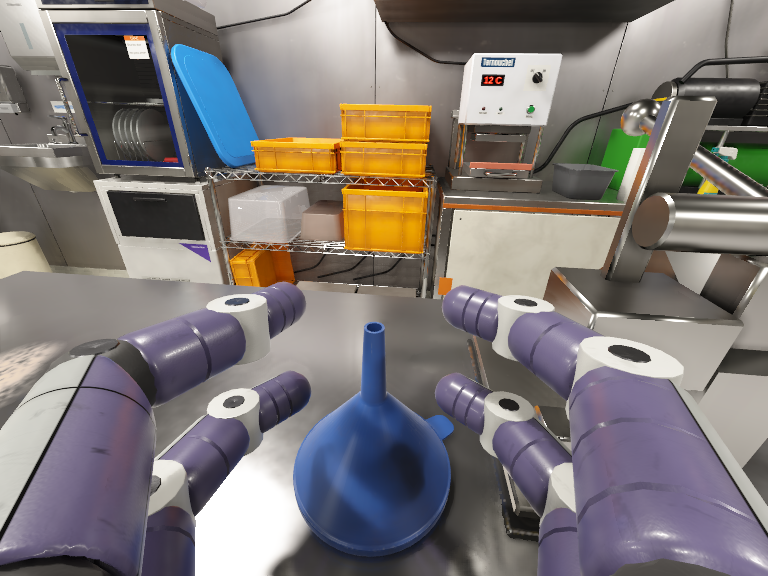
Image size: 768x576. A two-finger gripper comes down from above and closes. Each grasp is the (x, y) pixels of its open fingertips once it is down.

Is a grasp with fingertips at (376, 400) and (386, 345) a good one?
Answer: Yes

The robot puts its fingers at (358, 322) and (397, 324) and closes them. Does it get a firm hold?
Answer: No

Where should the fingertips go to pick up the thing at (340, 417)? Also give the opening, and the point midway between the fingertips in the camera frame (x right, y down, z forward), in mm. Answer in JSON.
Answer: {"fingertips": [[349, 373], [398, 375]], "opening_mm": 30, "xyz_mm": [-6, 52, 194]}

